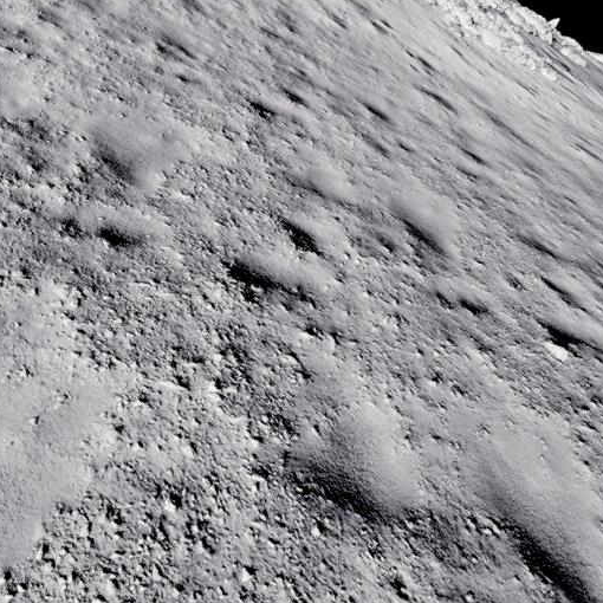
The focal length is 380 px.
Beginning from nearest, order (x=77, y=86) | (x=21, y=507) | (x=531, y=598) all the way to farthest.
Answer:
(x=21, y=507)
(x=531, y=598)
(x=77, y=86)

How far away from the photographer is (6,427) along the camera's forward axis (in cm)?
242

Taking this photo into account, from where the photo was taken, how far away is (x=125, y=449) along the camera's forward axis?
8.18 feet

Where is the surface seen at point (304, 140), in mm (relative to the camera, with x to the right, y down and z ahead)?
(63, -2636, 6488)

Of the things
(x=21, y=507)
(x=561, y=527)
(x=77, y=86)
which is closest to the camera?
(x=21, y=507)

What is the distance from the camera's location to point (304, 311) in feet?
12.6

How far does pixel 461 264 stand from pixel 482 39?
16.5 meters

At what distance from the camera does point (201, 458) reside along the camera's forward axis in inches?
101

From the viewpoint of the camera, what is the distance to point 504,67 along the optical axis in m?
15.3

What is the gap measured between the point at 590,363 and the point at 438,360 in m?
2.33

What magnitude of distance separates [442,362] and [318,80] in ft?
23.8

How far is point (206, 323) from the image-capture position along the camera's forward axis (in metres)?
3.41

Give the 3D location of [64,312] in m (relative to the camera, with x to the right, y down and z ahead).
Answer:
(-1.90, 0.10, 3.12)

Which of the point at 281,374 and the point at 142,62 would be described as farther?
the point at 142,62

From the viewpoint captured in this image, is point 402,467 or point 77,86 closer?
point 402,467

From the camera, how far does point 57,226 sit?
3765 mm

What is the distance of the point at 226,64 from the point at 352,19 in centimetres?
713

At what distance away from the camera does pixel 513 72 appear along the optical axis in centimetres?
1528

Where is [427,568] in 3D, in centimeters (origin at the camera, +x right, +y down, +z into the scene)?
(86, 183, 242)

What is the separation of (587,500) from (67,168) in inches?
241

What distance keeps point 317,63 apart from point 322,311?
25.7ft

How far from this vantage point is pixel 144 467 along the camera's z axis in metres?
2.45

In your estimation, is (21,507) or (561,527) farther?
(561,527)
